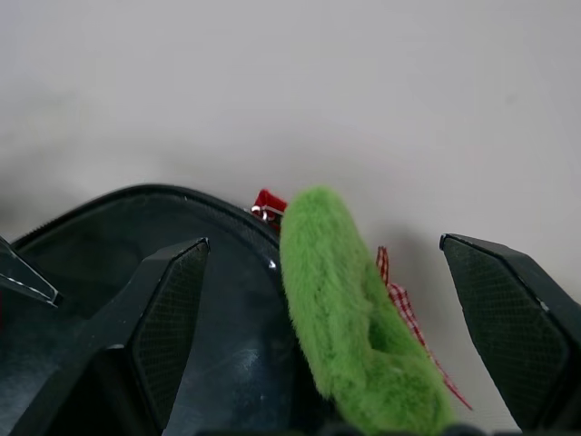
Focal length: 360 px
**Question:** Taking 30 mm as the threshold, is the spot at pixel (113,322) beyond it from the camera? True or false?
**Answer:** True

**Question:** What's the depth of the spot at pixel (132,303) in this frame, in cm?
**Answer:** About 6.6 cm

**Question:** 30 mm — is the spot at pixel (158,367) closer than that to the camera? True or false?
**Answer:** False

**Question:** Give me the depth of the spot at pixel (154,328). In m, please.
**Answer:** About 0.066 m

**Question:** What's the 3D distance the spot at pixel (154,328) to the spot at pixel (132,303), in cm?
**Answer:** About 0.6 cm

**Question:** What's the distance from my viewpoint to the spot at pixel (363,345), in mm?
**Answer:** About 81 mm

